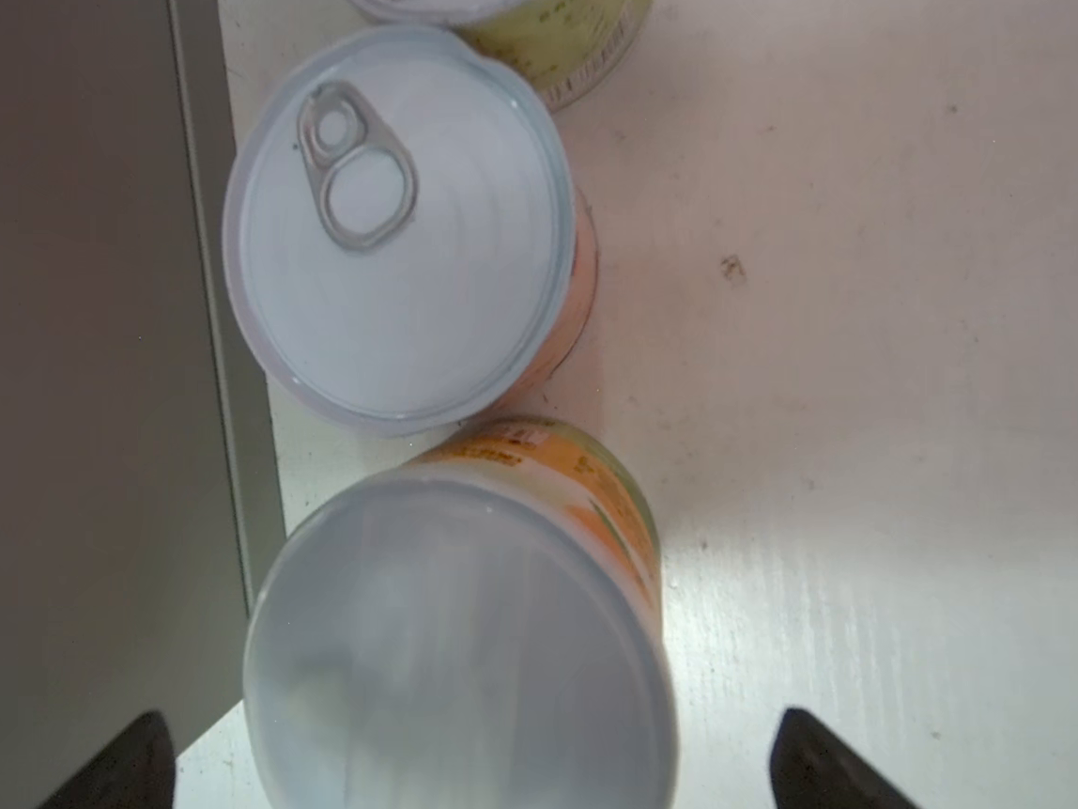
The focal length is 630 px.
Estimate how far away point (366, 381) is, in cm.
13.0
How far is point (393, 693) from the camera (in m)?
0.096
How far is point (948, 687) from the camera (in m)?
0.157
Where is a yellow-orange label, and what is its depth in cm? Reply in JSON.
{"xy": [564, 33], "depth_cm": 13.3}
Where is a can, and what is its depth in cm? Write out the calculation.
Position in the image: (408, 225)
Opposite edges: (328, 48), (471, 415)
Apparent span = sqrt((471 - 328)**2 + (415 - 48)**2) = 394 px
Physical span ~ 7.5 cm
Distance from the camera = focal length * physical span / apparent span = 630 * 7.5 / 394 = 12.0 cm
